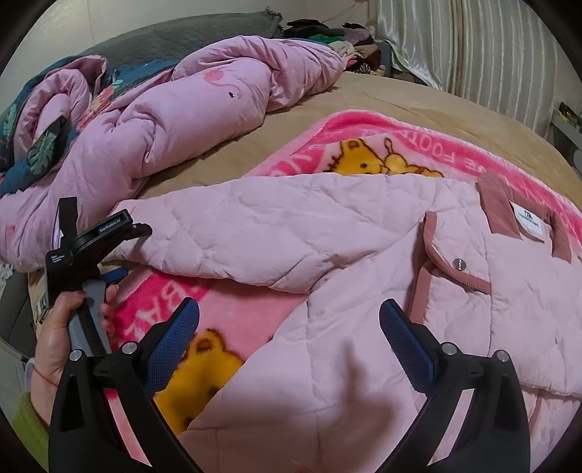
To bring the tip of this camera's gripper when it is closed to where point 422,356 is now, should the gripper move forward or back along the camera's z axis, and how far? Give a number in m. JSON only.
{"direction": "back", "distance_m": 0.064}

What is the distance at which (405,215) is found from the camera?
0.765 feet

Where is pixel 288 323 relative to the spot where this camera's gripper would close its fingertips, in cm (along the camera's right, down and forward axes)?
(-0.2, 3.6, 5.5)

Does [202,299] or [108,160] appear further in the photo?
[108,160]

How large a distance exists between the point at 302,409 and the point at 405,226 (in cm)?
20.6

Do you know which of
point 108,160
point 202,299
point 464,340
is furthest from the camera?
point 108,160

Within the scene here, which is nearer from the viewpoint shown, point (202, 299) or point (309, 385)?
point (309, 385)

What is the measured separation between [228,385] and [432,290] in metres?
0.182

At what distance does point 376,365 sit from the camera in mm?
142

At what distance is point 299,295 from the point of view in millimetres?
225

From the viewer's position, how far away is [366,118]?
0.474m

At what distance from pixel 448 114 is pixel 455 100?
0.415 metres

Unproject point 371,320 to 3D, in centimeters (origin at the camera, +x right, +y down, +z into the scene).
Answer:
(6.8, 6.7, 16.7)

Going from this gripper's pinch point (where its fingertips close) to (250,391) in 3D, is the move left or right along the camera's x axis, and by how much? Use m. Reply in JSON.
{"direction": "left", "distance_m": 0.030}

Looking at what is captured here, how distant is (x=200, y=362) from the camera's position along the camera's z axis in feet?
0.598

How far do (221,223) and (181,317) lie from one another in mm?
175

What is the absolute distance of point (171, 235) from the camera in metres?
0.267

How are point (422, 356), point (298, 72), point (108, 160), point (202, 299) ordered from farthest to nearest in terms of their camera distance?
point (298, 72)
point (108, 160)
point (202, 299)
point (422, 356)

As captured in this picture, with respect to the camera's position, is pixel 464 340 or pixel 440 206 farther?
pixel 440 206

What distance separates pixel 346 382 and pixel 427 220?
0.173 metres

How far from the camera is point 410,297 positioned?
0.175 m

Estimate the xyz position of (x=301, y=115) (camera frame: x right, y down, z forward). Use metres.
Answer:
(0.036, -0.371, 0.598)

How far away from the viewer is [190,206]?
304 millimetres

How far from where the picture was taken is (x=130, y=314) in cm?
22.0

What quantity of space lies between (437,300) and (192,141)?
1.690ft

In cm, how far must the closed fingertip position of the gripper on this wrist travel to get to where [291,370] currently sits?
6.5

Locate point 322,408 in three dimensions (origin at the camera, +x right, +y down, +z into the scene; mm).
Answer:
(24, 121, 125)
